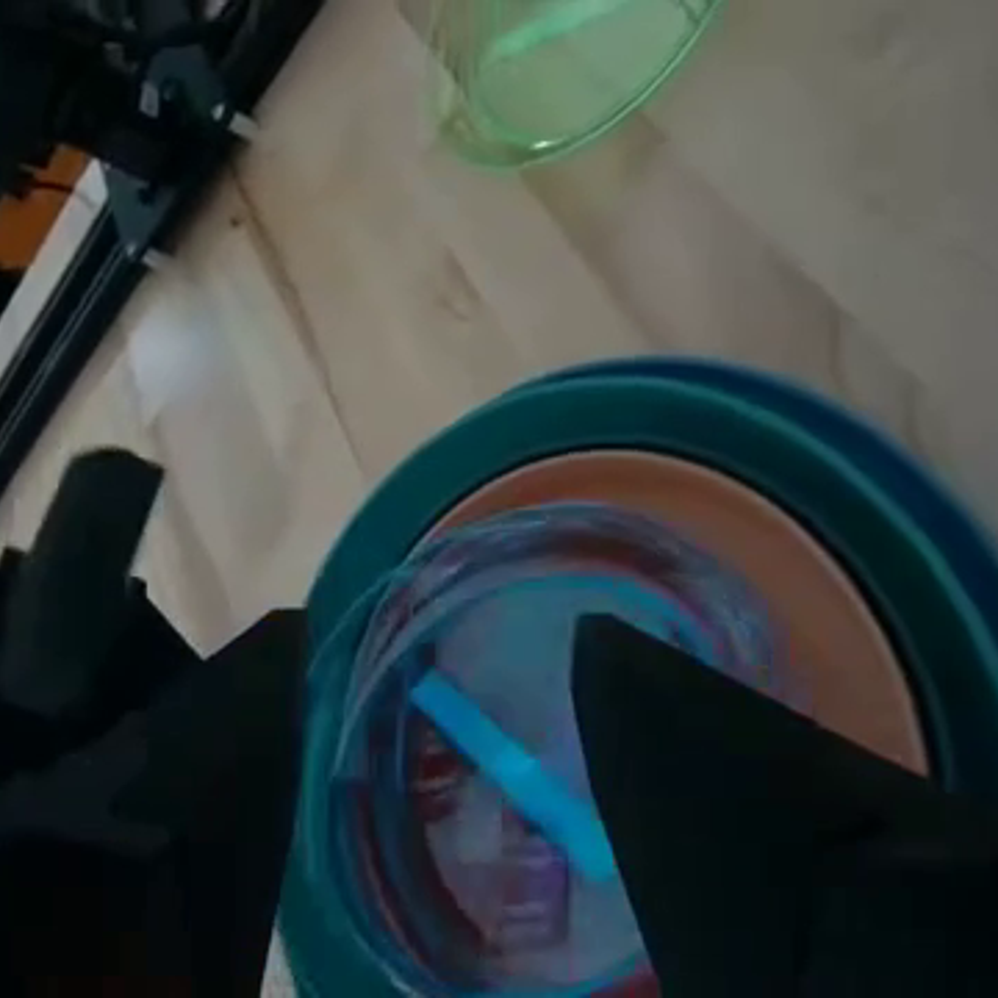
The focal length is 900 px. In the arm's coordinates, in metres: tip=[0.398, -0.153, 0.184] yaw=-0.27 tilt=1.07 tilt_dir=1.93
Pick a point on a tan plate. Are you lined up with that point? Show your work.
Tan plate: pixel (841, 663)
Going straight down, the gripper lands at: (954, 799)
Gap right in the image ≈ -0.006 m
Gap up in the image ≈ 0.028 m
Image right, in the arm's axes = (cos(yaw), sin(yaw)) = (cos(-0.27), sin(-0.27)) = (0.964, -0.267)
Image up, in the arm's axes = (-sin(yaw), cos(yaw)) = (0.267, 0.964)
Move = gap right * image right + gap up * image up = -0.006 * (0.964, -0.267) + 0.028 * (0.267, 0.964) = (0.002, 0.029) m
Goal = tip + move = (0.398, -0.153) + (0.002, 0.029) = (0.400, -0.124) m
Length of the move = sqrt(0.002^2 + 0.029^2) = 0.029 m
Lined up (within 0.02 m)? 0.029 >= 0.02, so no
